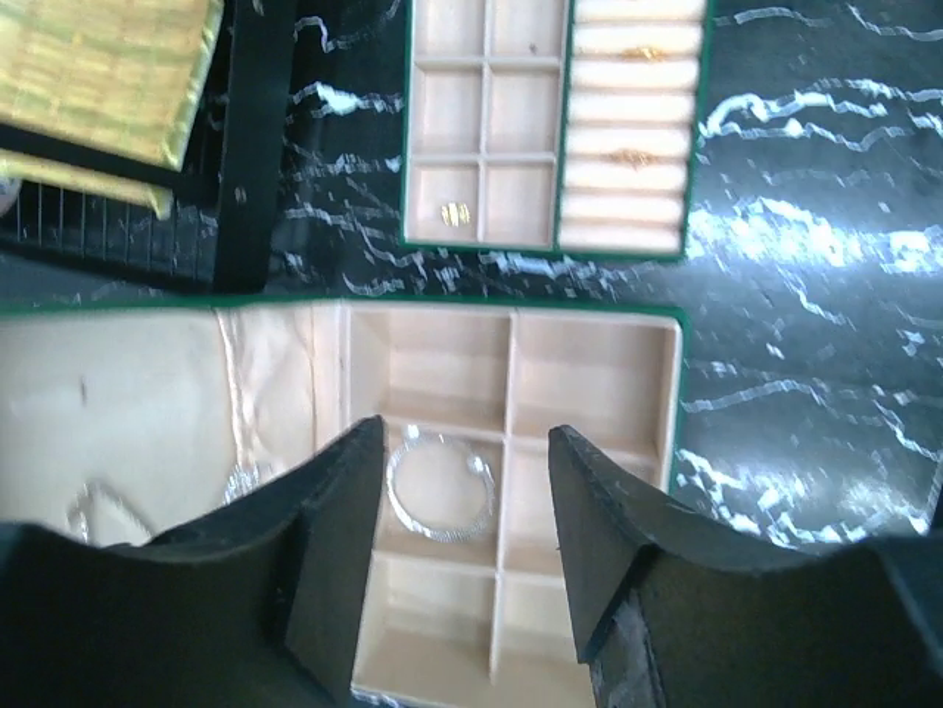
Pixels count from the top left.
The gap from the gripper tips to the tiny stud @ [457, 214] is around 21.1 cm.
